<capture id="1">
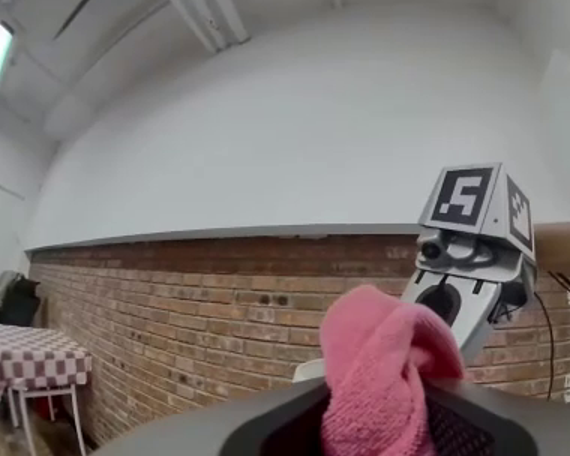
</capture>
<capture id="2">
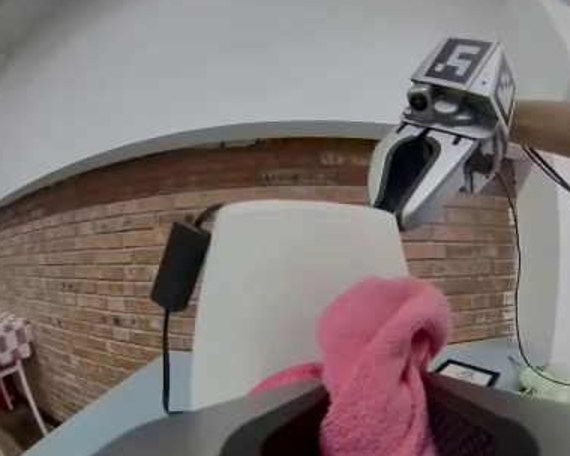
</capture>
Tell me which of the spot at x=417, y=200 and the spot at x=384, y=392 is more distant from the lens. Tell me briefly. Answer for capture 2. The spot at x=417, y=200 is the farther one.
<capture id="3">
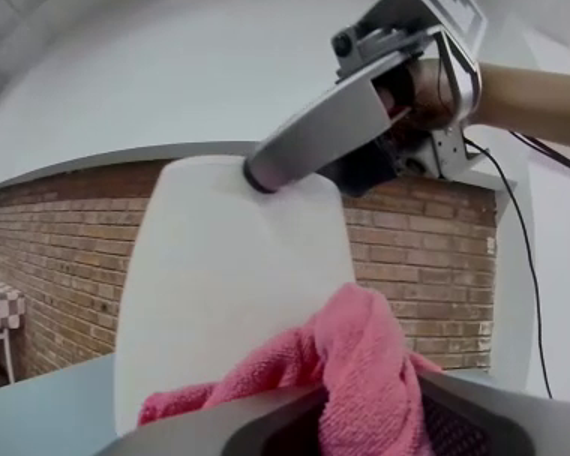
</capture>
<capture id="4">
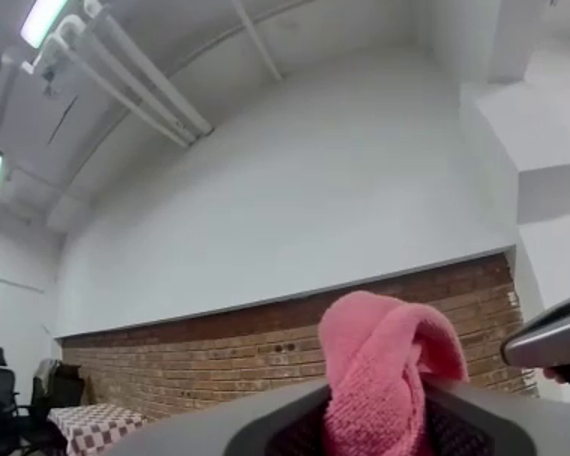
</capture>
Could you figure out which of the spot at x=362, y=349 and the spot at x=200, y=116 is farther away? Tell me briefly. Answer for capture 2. The spot at x=200, y=116, it's more distant.
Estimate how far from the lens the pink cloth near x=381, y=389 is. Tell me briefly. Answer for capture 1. Approximately 6.4 cm.
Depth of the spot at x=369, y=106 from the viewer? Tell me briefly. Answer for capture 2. I'd say 54.8 cm.
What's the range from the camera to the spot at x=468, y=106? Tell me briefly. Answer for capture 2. The camera is 14.3 cm from the spot at x=468, y=106.
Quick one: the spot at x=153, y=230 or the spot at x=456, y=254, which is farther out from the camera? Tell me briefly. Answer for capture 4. I'd go with the spot at x=153, y=230.
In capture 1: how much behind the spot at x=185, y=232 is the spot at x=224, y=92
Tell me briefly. The gap is 26.3 cm.
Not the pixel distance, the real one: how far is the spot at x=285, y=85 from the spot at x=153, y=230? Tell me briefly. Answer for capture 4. approx 139.9 cm
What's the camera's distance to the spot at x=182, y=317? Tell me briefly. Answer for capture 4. Depth: 126.4 cm.
